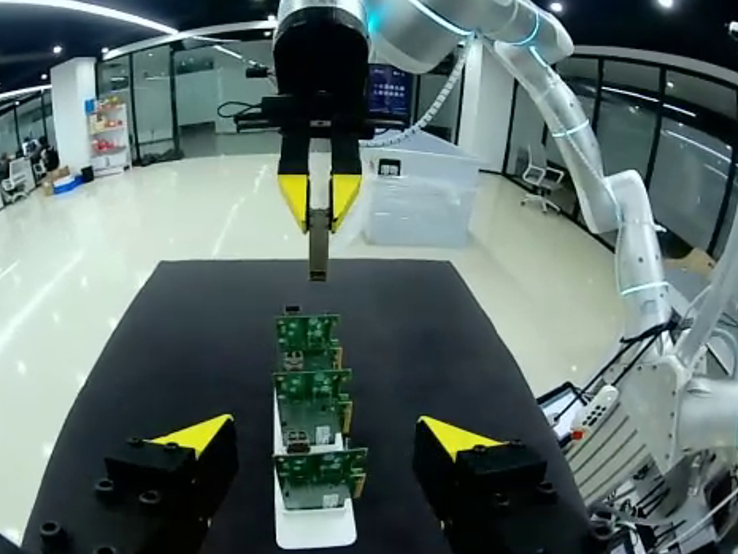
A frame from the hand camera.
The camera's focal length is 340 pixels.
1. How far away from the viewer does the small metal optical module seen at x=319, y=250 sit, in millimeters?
~226 mm
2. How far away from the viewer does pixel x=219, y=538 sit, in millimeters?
~231 mm
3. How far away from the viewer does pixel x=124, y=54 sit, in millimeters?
~3684 mm
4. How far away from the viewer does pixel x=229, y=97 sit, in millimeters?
~4591 mm
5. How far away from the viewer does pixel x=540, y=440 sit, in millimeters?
~380 mm
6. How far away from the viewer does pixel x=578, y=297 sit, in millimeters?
~2447 mm
